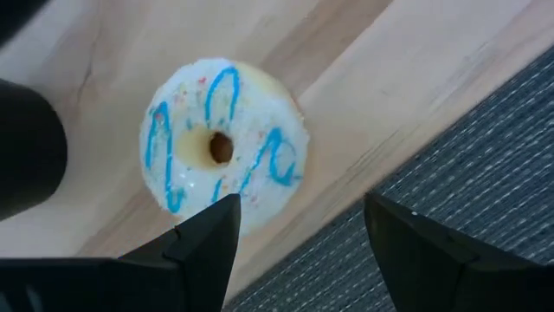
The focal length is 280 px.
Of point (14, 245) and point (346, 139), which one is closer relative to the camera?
point (346, 139)

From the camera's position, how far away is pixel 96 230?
7.04 inches

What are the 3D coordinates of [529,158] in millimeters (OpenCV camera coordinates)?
(114, -1, 126)

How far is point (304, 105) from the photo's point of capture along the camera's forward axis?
14.5 centimetres

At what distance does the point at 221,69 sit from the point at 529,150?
144 mm

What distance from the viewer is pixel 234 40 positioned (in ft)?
0.488

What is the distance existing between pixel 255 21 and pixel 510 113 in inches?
5.10

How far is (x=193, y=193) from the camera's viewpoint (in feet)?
0.430

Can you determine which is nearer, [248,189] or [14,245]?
[248,189]

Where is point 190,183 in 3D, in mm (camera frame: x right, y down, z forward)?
(-41, 11, 131)

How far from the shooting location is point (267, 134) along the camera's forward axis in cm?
12.0

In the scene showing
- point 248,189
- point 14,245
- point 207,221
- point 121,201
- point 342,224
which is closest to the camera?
point 207,221

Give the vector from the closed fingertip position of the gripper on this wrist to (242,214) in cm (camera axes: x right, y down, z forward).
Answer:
(-2.6, 0.6, 1.7)

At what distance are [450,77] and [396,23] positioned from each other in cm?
3.6

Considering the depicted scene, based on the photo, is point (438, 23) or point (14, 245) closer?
point (438, 23)

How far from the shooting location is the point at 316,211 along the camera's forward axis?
0.149m

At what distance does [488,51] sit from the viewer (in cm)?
12.6

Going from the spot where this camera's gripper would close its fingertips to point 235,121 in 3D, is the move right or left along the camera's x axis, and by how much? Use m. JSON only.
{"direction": "left", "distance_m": 0.029}

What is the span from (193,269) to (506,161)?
0.469ft

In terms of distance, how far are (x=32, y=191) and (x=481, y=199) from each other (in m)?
0.241

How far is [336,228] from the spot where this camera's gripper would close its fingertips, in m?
0.046

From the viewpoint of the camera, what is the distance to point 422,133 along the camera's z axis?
0.135 meters

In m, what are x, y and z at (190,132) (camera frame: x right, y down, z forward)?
(-0.041, -0.013, 0.131)

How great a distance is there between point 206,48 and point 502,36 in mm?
143

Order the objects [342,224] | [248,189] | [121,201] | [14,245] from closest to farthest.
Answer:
[248,189], [342,224], [121,201], [14,245]

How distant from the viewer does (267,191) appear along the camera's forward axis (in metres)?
0.124

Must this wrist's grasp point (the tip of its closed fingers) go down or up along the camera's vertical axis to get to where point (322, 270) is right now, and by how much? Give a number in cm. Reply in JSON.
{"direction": "down", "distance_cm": 4.1}
